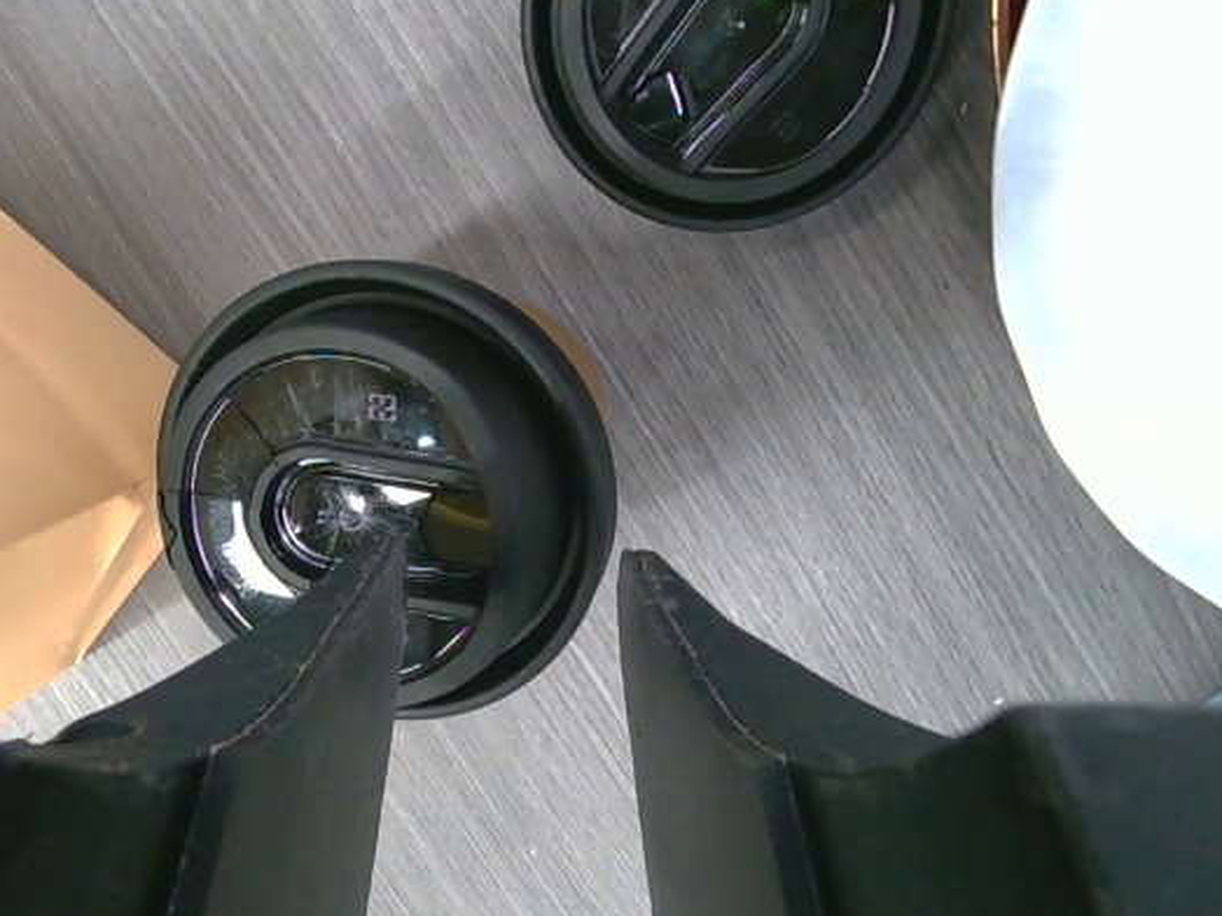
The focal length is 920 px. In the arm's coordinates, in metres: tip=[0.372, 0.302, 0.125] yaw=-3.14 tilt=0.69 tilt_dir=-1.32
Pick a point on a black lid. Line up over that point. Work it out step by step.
Black lid: at (732, 50)
Spot straight below the gripper: (515, 555)
Error right in the picture ≈ 0.032 m
Error up in the picture ≈ 0.091 m
Picture right, in the arm's axes = (cos(yaw), sin(yaw)) = (cos(-3.14), sin(-3.14)) = (-1.000, -0.002)
Picture up, in the arm's axes = (-sin(yaw), cos(yaw)) = (0.002, -1.000)
Move = error right × picture right + error up × picture up = 0.032 × (-1.000, -0.002) + 0.091 × (0.002, -1.000) = (-0.032, -0.091) m
New position = tip + move = (0.372, 0.302) + (-0.032, -0.091) = (0.340, 0.211) m
Length of the move = √((-0.032)² + (-0.091)²) = 0.096 m
Already lined up (within 0.02 m)? 0.096 ≥ 0.02, so no
